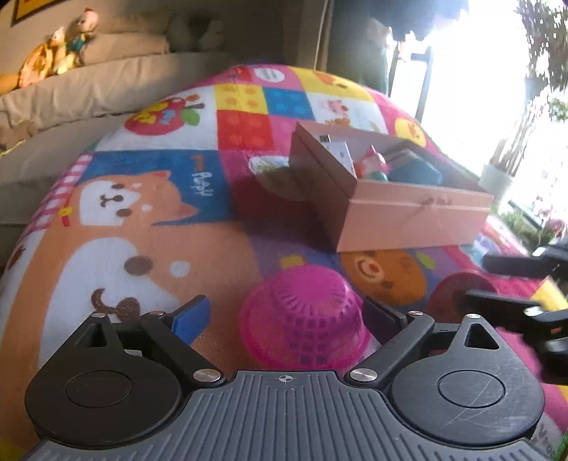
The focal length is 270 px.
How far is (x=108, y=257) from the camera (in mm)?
174

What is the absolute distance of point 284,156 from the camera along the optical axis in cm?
41.1

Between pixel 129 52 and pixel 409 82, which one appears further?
pixel 409 82

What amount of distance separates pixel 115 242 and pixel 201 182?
142 mm

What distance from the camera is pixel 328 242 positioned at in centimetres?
24.0

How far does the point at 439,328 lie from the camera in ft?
0.278

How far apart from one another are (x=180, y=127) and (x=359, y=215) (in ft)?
1.081

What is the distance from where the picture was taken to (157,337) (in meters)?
0.073

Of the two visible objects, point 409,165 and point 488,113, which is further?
point 488,113

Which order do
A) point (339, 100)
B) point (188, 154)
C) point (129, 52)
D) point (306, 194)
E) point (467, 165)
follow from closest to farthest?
point (306, 194)
point (188, 154)
point (339, 100)
point (129, 52)
point (467, 165)

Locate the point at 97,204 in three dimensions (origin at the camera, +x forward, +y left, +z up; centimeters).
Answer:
(22.6, 19.6, 3.1)

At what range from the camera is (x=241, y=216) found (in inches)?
10.06

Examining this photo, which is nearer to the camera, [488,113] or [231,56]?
[231,56]

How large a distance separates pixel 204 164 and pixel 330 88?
1.318 ft

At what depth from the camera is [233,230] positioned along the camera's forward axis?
23.6cm

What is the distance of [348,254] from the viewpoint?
0.748ft

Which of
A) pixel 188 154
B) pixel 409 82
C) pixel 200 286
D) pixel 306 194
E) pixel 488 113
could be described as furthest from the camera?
pixel 409 82

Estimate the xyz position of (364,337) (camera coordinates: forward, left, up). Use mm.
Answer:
(134, -44, -56)

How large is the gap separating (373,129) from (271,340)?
56.7 centimetres

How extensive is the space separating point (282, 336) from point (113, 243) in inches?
6.45

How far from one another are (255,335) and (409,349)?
7.5cm

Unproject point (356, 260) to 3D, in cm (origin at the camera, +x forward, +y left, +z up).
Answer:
(22.4, -6.2, -2.3)

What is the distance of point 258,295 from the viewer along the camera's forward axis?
135 millimetres
